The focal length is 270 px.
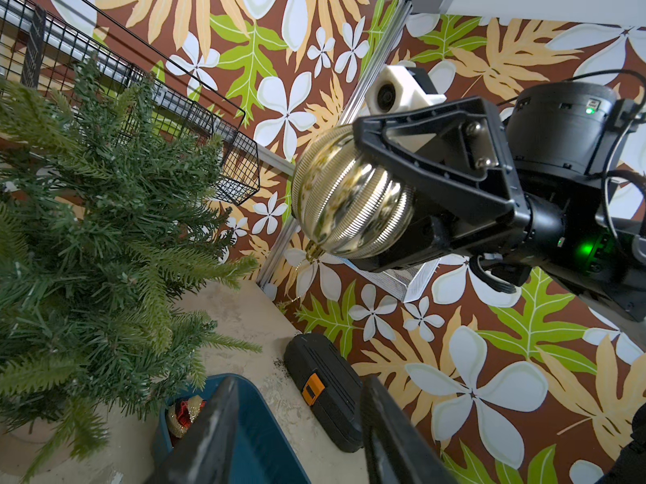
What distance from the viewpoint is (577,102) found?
0.194 metres

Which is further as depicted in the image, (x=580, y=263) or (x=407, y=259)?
(x=580, y=263)

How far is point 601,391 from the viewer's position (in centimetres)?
54.4

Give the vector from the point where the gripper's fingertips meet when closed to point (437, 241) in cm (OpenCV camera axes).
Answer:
(7.9, -5.0, 8.1)

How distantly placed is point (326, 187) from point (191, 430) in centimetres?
10.8

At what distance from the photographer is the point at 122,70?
396mm

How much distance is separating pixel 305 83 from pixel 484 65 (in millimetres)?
446

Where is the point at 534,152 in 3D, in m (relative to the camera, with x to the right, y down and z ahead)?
(0.152, -0.061, 0.209)

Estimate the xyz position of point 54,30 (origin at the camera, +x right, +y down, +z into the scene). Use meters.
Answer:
(-0.361, -0.266, 0.329)

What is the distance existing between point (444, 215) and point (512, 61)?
0.722m

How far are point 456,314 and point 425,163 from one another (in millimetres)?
635

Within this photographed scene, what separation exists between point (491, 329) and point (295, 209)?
0.648m

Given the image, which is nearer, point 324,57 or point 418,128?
point 418,128

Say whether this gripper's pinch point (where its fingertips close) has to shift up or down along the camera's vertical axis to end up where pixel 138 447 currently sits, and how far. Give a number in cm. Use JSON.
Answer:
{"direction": "down", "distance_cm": 20.7}

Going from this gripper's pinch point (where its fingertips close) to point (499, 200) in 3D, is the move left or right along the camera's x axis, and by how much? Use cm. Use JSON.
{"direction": "right", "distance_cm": 9.1}

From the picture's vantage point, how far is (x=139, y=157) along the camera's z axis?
22.4 cm

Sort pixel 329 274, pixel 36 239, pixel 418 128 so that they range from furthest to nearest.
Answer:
pixel 329 274 → pixel 36 239 → pixel 418 128

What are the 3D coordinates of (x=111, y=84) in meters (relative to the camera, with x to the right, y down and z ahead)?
(-0.344, -0.240, 0.407)

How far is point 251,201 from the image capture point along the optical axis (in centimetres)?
77.7

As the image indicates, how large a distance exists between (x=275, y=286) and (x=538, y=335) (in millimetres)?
730

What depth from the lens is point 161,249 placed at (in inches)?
9.39

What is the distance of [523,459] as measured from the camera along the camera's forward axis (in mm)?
589

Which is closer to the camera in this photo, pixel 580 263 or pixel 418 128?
pixel 418 128

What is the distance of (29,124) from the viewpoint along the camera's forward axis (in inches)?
5.10

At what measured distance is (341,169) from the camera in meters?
0.137

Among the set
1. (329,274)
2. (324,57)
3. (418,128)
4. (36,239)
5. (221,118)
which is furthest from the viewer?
(329,274)

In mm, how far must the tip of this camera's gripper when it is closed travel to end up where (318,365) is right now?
558
